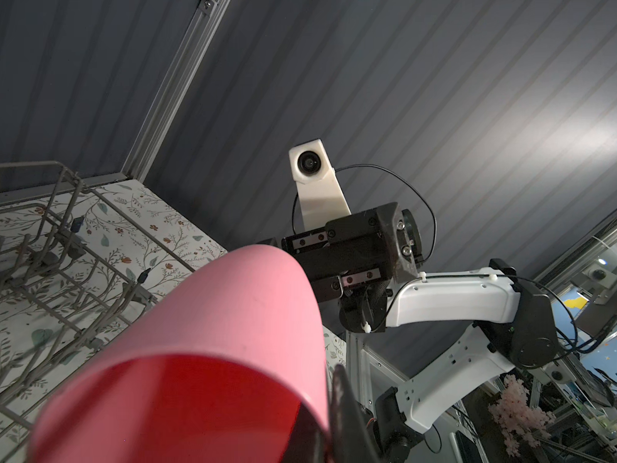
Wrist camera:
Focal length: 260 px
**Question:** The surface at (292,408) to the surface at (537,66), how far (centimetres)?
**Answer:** Roughly 74.8 centimetres.

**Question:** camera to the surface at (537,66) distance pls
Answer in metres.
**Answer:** Looks like 0.513 metres.

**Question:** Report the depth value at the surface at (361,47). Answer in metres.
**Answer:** Its depth is about 0.558 metres.

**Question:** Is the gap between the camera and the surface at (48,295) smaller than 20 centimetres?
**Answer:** No

